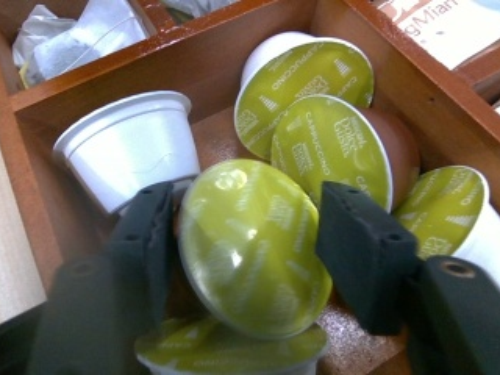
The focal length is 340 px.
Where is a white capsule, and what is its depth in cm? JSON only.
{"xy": [130, 149], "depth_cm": 10.6}
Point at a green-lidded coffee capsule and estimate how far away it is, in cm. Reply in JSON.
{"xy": [249, 246], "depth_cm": 8.3}
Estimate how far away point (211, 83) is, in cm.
14.1
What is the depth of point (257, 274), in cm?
8.1
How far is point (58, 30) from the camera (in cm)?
14.5
